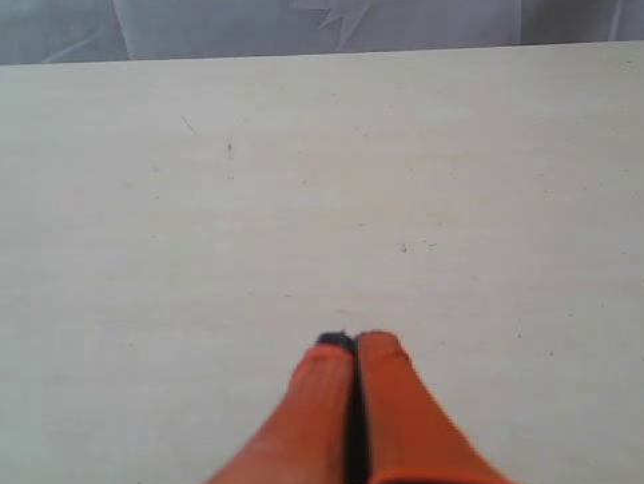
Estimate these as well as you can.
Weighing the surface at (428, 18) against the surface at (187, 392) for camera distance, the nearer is the surface at (187, 392).
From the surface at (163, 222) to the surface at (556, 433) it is 27.5 centimeters.
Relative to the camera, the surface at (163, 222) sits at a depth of 44.6 centimeters.
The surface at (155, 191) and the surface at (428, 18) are 40.8 centimeters apart.
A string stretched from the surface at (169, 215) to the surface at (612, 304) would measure 28.4 centimeters.
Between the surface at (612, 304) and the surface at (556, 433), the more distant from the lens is the surface at (612, 304).
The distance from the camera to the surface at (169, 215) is 45.1 centimeters.
